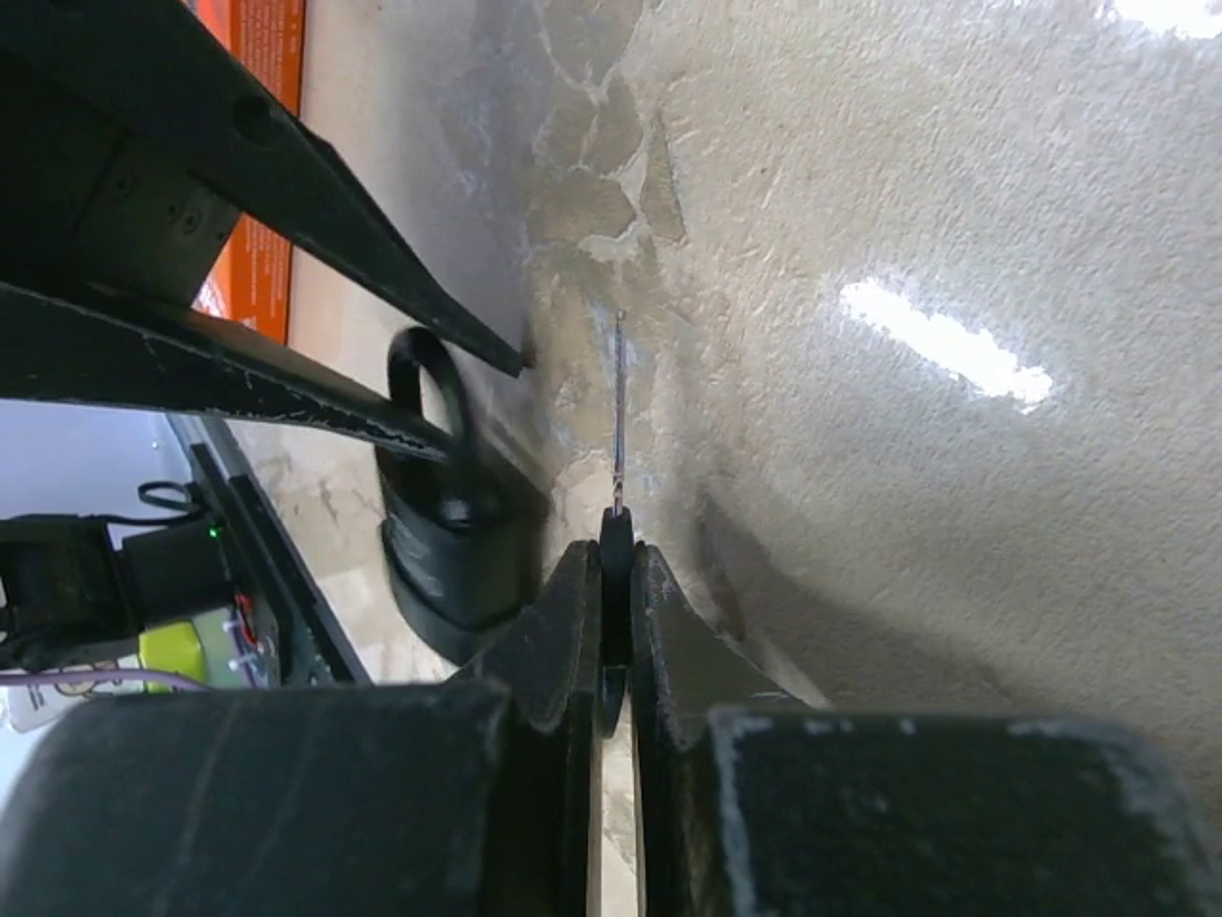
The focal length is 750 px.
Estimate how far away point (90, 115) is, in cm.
12.5
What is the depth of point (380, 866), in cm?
3.0
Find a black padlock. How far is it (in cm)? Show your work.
Position in the image: (461, 539)
Edges: (385, 505), (523, 481)
Size in the image = √((523 - 385)² + (505 - 481)²) = 140 px
Physical size ≈ 3.7 cm
Depth = focal length × physical size / size in the image = 750 × 3.7 / 140 = 19.8 cm
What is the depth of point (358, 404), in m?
0.165
